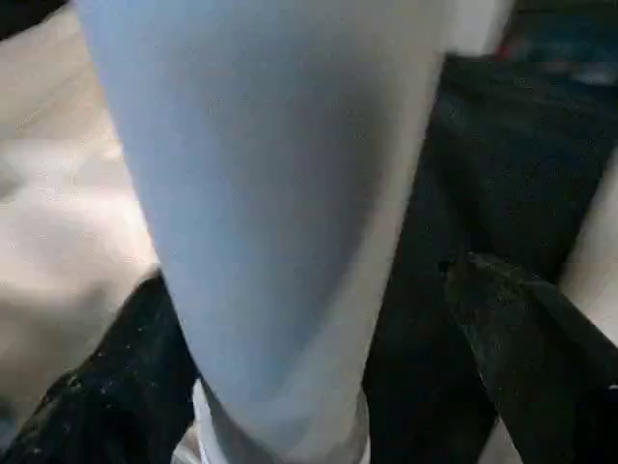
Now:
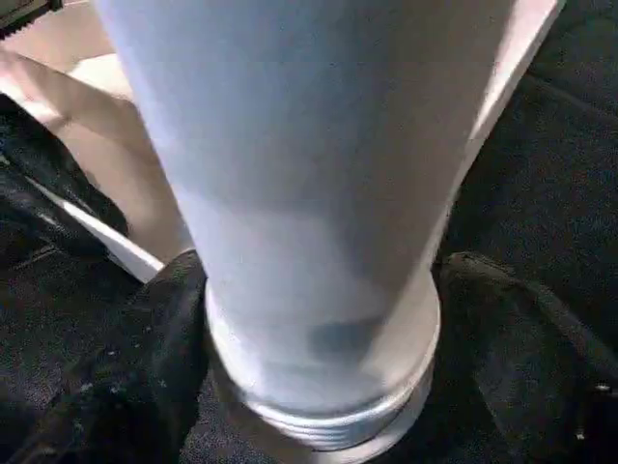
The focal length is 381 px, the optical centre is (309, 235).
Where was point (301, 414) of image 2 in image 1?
out of view
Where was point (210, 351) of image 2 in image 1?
on the gripper
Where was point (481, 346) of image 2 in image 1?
on the gripper
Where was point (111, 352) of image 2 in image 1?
on the gripper
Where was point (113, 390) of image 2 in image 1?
on the gripper
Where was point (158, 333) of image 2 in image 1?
on the gripper
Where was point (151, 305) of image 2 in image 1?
on the gripper
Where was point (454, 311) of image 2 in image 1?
on the gripper
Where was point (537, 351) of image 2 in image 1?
on the gripper
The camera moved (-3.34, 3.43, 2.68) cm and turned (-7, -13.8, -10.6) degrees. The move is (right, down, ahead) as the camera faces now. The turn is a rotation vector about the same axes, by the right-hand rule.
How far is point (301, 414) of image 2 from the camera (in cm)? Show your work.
Match in image 1: out of view, so can't triangulate
Depth by eye ≈ 8.0 cm
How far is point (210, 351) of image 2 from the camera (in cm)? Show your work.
Match in image 1: it moves with the camera, so can't triangulate
Depth by eye ≈ 8.0 cm
